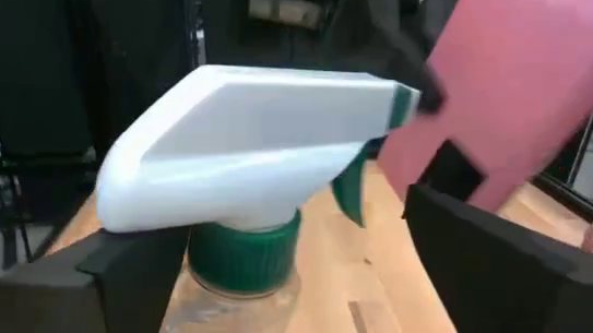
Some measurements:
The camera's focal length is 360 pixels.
forward end effector travel left to the pink case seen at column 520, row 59	3.7 cm
lateral correction for the pink case	right 8.5 cm
vertical aim offset for the pink case, gripper frame	up 3.7 cm
